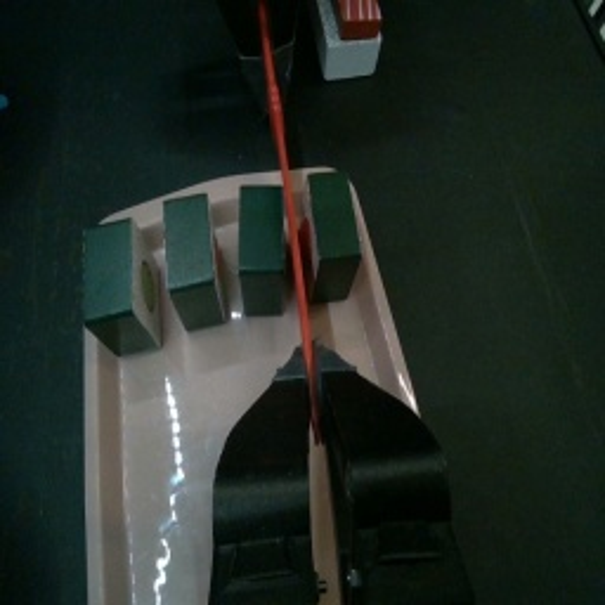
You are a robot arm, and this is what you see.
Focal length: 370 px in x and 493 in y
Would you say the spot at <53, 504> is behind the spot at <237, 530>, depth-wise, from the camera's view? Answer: yes
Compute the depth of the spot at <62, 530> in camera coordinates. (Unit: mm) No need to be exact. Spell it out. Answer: one hundred sixty-four millimetres
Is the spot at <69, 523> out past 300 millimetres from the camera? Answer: no
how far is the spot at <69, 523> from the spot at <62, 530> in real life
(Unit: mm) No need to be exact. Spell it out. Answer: three millimetres
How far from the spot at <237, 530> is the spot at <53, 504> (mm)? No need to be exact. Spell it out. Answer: one hundred forty-four millimetres
